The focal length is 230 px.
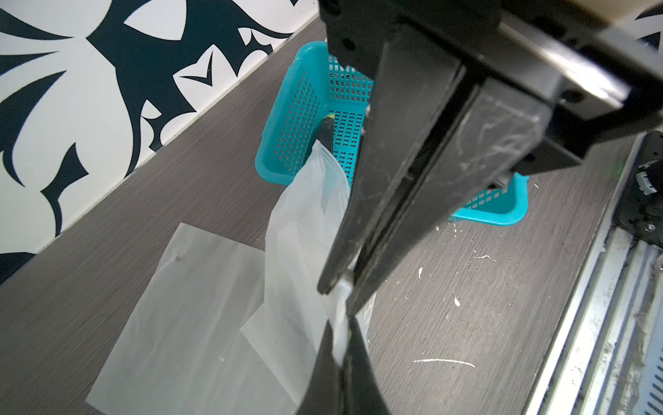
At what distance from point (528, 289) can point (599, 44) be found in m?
0.372

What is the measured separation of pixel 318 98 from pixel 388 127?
425 mm

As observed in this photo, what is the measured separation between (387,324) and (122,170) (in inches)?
22.49

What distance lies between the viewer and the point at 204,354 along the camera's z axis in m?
0.326

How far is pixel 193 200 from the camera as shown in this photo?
0.427m

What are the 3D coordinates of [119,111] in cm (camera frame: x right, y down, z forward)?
(-39.5, -14.9, 41.9)

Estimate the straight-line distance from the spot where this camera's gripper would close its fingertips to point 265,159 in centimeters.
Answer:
27.1

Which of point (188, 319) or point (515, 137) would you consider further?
point (188, 319)

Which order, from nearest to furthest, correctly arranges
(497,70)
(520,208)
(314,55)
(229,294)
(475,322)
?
1. (497,70)
2. (520,208)
3. (475,322)
4. (229,294)
5. (314,55)

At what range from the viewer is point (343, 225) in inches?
3.27

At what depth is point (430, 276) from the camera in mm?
347

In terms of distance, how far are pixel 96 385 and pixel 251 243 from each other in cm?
26.6

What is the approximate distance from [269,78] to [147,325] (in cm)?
49.1

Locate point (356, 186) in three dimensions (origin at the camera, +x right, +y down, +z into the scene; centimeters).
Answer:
(0.6, -0.4, 7.7)

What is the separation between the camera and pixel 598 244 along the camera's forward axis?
1.128ft

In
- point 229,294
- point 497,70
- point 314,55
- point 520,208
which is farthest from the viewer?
point 314,55

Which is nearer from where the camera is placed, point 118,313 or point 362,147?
point 362,147

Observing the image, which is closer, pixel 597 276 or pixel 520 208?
pixel 520 208

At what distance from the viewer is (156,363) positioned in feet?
1.070

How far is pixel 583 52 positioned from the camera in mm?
63

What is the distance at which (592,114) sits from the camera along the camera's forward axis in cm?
7.1

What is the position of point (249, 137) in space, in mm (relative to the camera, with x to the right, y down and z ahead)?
(-180, -118, 472)

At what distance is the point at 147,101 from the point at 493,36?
572 mm

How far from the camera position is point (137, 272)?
38.1cm

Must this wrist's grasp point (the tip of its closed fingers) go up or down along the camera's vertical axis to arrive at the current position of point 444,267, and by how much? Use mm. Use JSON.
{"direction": "down", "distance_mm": 45}

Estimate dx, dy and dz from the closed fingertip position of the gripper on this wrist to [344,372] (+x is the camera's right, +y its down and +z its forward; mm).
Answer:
(2, -2, -26)

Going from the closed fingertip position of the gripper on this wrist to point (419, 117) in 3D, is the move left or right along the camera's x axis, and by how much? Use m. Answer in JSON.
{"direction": "right", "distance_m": 0.024}
